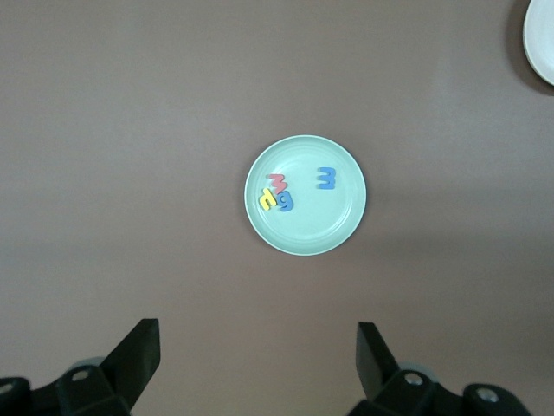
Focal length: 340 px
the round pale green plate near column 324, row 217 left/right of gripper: right
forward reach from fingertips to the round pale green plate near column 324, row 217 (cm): 42
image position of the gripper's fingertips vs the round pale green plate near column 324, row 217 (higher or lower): lower
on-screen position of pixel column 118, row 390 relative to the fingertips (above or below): below
